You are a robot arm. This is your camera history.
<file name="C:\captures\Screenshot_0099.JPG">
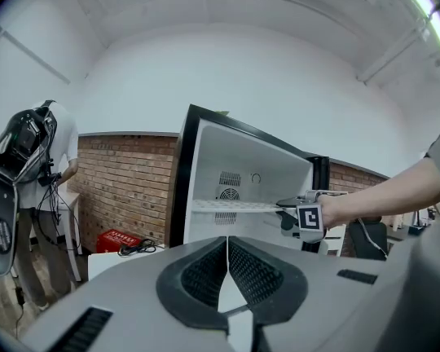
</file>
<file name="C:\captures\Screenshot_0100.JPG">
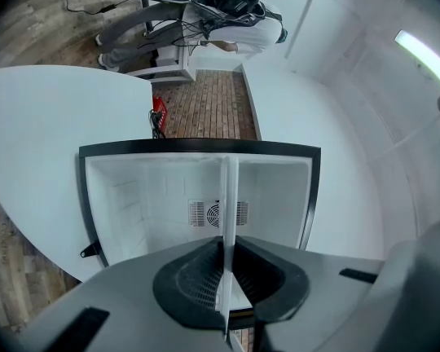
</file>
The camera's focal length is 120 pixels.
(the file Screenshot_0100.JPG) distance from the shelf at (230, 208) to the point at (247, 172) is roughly 308 mm
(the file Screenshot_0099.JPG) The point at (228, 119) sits 213 mm from the camera.
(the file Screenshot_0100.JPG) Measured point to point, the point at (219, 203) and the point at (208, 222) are 78 mm apart.
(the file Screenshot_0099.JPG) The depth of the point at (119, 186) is 970 mm.
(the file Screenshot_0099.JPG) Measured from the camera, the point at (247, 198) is 479 mm away.
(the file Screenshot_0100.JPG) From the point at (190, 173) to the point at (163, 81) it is 1766 mm.
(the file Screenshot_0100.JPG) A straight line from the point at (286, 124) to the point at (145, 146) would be 1267 mm long.
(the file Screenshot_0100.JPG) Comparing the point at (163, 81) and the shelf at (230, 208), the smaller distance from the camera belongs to the shelf at (230, 208).
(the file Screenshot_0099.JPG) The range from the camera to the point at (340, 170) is 902 mm.
